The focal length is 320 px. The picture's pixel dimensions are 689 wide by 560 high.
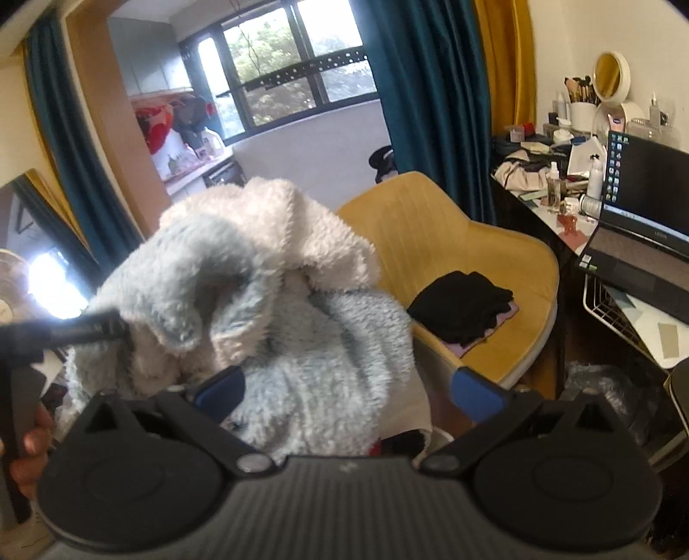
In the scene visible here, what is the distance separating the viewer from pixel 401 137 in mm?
1139

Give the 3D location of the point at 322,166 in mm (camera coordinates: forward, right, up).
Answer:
(2732, -230, 1140)

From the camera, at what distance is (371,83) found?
7.559 feet

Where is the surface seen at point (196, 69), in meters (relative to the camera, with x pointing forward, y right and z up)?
(2.178, -1.404, 2.071)

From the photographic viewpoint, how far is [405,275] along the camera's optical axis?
960 millimetres

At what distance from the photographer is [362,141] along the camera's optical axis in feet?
8.456

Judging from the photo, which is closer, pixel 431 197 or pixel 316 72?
pixel 431 197

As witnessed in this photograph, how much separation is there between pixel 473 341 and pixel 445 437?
0.278 m

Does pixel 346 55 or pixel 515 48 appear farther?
pixel 346 55

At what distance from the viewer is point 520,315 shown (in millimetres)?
853

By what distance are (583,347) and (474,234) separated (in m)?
0.725

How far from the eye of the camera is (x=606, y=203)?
1.863 feet

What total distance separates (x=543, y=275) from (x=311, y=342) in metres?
0.843

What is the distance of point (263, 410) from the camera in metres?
0.255

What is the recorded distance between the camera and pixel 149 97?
1684mm

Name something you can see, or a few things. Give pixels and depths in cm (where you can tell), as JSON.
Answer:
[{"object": "laptop", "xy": [637, 241]}, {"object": "white wire basket", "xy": [612, 310]}, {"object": "yellow armchair", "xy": [452, 241], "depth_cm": 100.5}]

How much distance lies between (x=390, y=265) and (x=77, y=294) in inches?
76.22
